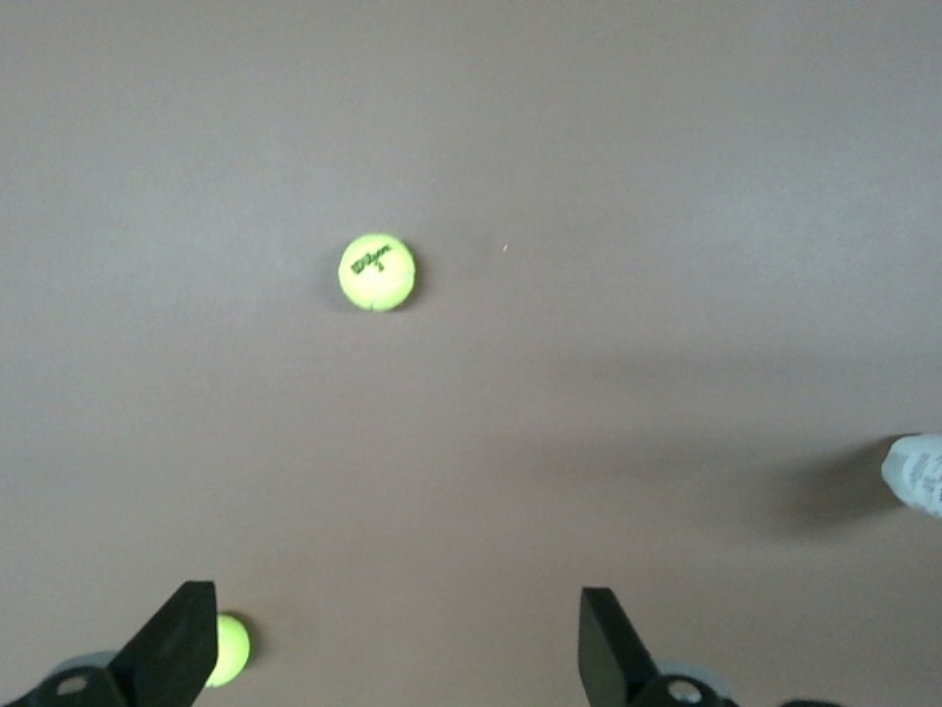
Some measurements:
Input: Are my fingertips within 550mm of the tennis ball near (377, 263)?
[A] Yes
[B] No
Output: [A] Yes
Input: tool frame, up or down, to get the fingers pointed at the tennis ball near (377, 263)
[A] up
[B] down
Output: [A] up
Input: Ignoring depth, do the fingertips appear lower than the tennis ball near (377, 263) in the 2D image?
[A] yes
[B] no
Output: [A] yes
